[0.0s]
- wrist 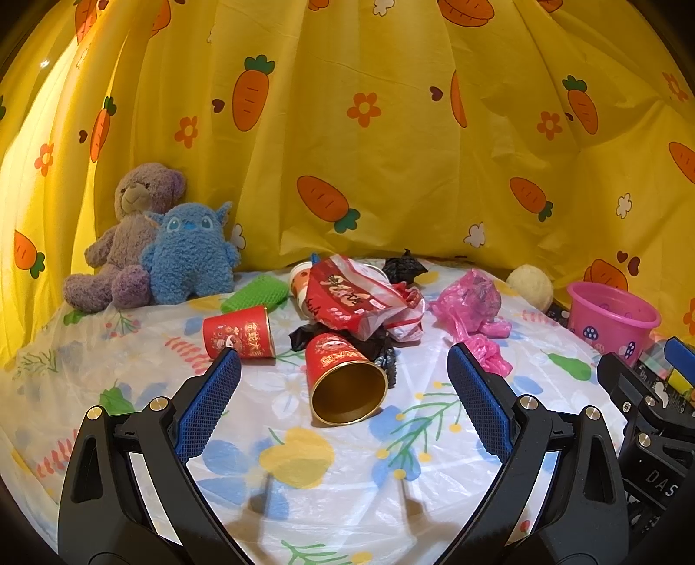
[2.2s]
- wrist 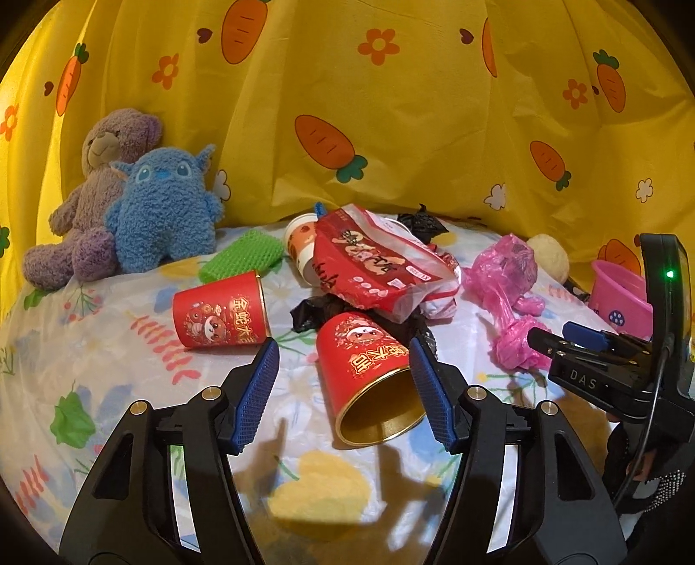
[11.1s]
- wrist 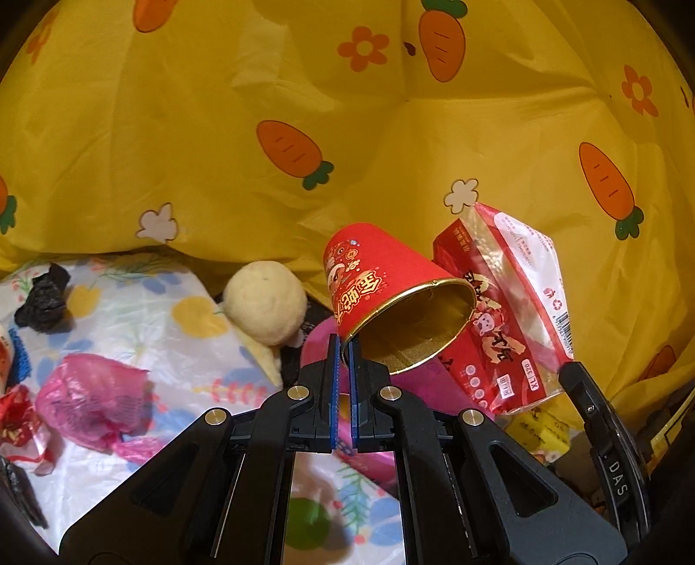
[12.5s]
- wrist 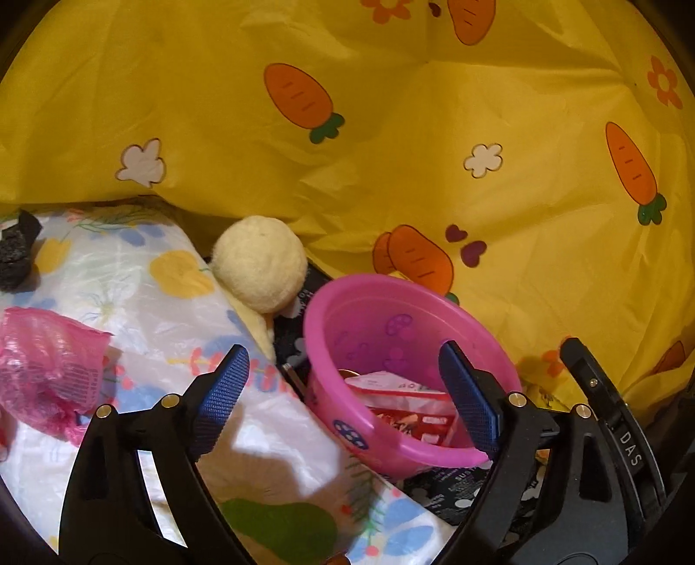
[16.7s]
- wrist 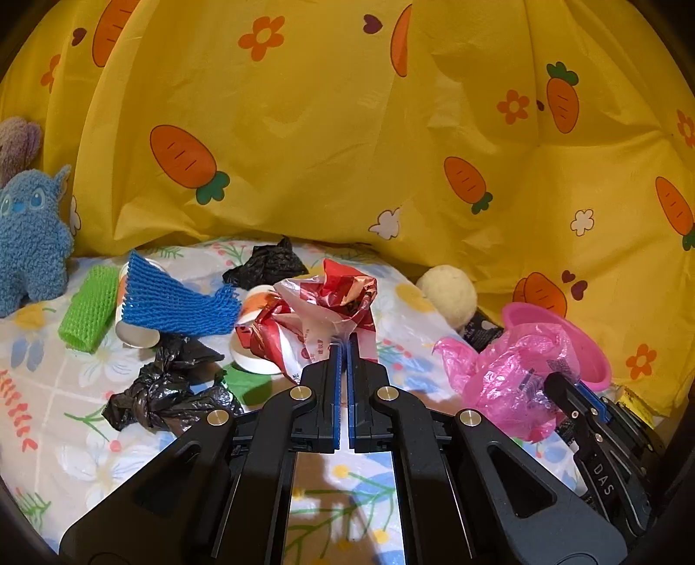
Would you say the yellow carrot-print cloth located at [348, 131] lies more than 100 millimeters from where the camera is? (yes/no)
yes
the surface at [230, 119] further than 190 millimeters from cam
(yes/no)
yes
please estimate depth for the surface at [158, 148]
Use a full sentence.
The surface at [158, 148] lies at roughly 298 millimeters from the camera.
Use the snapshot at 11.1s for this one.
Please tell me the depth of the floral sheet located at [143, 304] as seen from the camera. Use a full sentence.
Along the camera's viewing axis, the floral sheet located at [143, 304] is 272 millimeters out.
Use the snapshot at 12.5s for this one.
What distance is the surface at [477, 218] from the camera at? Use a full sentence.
The surface at [477, 218] is at a depth of 366 millimeters.
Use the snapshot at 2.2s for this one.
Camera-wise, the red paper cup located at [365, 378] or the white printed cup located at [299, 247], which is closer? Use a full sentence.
Comparing the red paper cup located at [365, 378] and the white printed cup located at [299, 247], the smaller distance from the camera belongs to the red paper cup.
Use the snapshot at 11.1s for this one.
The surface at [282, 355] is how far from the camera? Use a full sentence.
The picture puts the surface at [282, 355] at a depth of 525 millimeters.
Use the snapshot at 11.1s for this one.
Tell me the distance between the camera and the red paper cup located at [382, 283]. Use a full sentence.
The distance from the camera to the red paper cup located at [382, 283] comes out to 120 millimeters.
